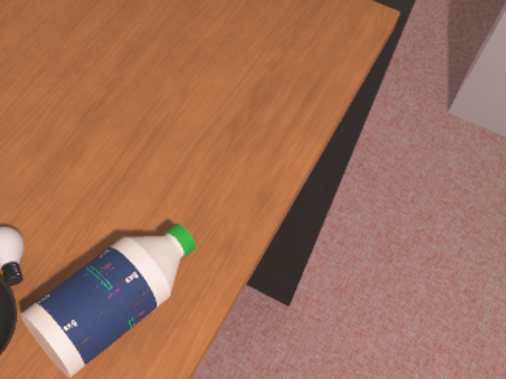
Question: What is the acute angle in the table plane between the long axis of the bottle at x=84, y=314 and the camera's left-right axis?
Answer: roughly 45°

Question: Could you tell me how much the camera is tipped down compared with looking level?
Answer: roughly 57°

